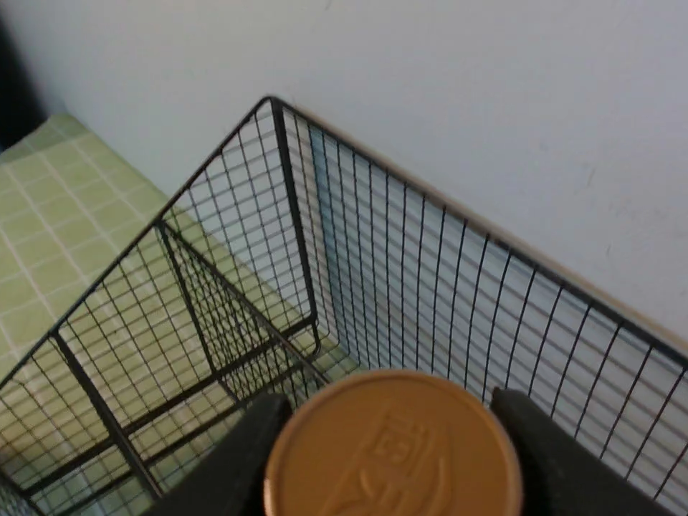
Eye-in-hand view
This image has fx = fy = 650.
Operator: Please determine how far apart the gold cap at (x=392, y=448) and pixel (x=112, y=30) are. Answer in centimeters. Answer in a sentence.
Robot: A straight line from the gold cap at (x=392, y=448) to pixel (x=112, y=30) would be 57.0 centimeters long.
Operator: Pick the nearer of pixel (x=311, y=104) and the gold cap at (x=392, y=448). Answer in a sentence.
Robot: Of the gold cap at (x=392, y=448) and pixel (x=311, y=104), the one nearer the lens is the gold cap at (x=392, y=448).
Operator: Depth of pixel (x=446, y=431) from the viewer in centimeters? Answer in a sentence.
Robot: By my estimate, pixel (x=446, y=431) is 9.4 centimeters from the camera.
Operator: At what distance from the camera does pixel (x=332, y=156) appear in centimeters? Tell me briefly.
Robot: Pixel (x=332, y=156) lies at roughly 38.6 centimeters from the camera.
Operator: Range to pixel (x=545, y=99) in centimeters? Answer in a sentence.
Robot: The estimated depth of pixel (x=545, y=99) from the camera is 23.7 centimeters.
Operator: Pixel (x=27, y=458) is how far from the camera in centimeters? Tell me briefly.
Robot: The distance from the camera to pixel (x=27, y=458) is 50.3 centimeters.
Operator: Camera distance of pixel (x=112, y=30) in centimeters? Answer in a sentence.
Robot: From where the picture was taken, pixel (x=112, y=30) is about 57.5 centimeters away.
